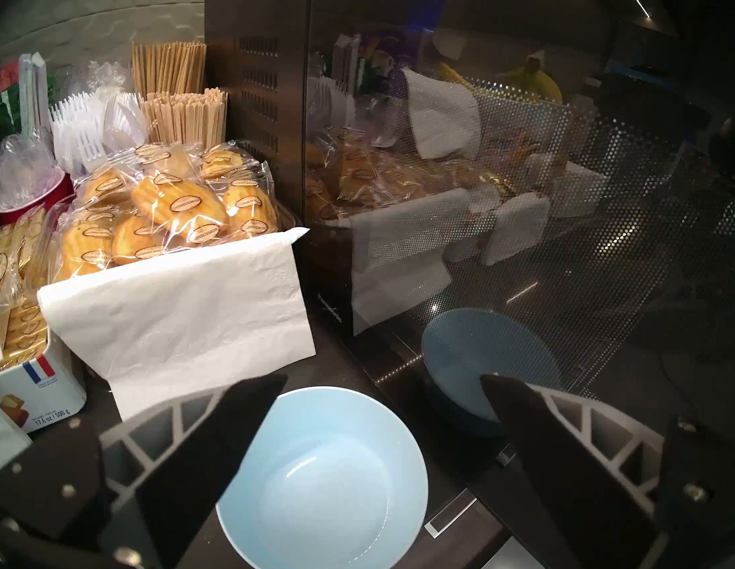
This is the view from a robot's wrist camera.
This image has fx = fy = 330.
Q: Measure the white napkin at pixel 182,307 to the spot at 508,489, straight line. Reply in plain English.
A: Around 10.2 in.
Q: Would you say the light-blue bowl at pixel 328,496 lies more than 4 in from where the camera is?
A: Yes.
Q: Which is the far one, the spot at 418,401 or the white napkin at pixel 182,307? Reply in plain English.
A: The spot at 418,401.
